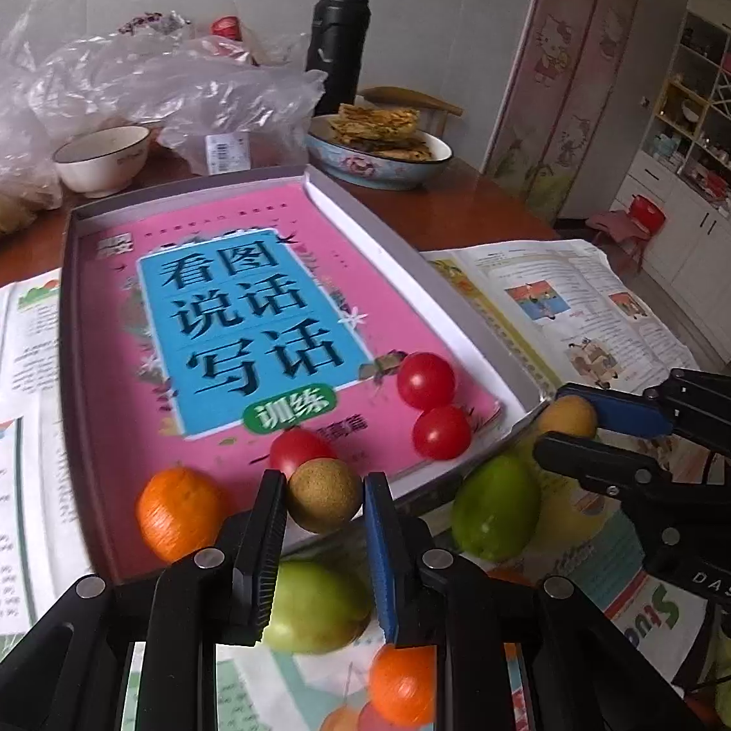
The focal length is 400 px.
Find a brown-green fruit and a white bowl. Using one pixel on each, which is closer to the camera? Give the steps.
Brown-green fruit: at (323, 485), depth ~ 11.2 cm
White bowl: at (98, 165), depth ~ 30.6 cm
Comparison: 11.2 < 30.6
Closer to the camera: brown-green fruit
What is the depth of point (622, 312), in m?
0.344
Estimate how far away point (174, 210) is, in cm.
31.2
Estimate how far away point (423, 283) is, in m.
0.259
